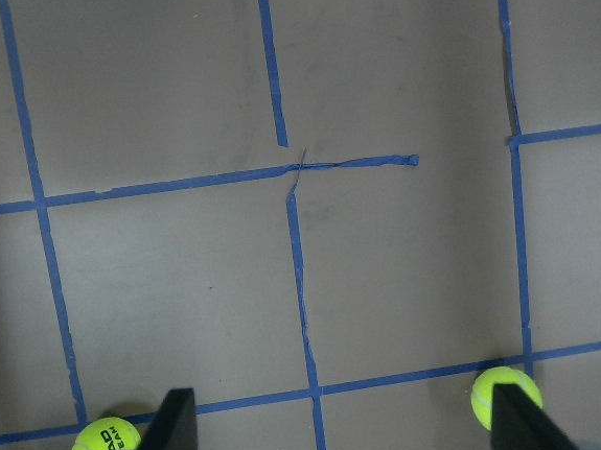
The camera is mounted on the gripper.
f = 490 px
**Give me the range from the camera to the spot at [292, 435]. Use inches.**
20.7

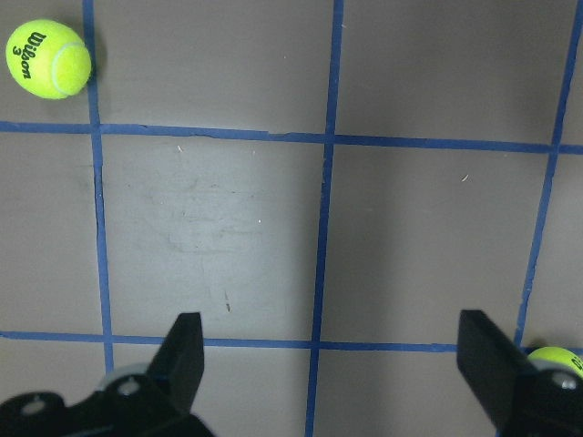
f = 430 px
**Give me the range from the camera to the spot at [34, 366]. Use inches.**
19.5

